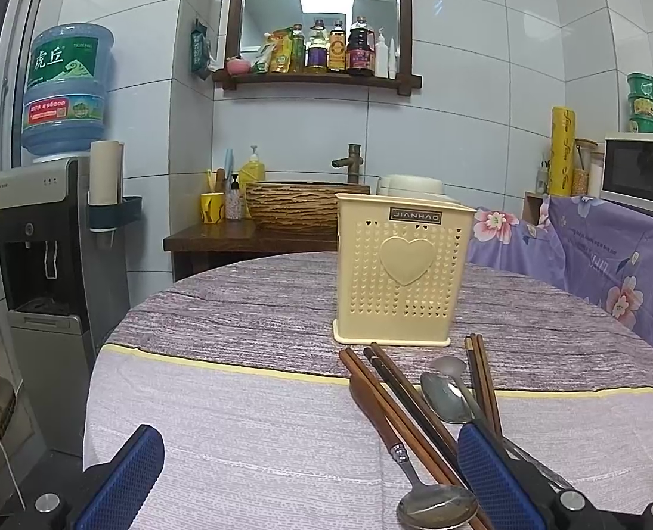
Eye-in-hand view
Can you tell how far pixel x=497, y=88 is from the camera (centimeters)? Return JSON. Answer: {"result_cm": 128.5}
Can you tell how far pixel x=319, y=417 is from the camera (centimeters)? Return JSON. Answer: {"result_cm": 26.4}
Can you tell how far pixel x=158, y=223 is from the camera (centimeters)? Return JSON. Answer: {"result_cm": 102.2}
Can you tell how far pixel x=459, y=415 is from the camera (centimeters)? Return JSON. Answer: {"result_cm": 26.0}
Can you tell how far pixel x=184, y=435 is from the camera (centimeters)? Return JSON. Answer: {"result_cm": 22.9}
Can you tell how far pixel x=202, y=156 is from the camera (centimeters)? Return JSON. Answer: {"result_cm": 125.2}
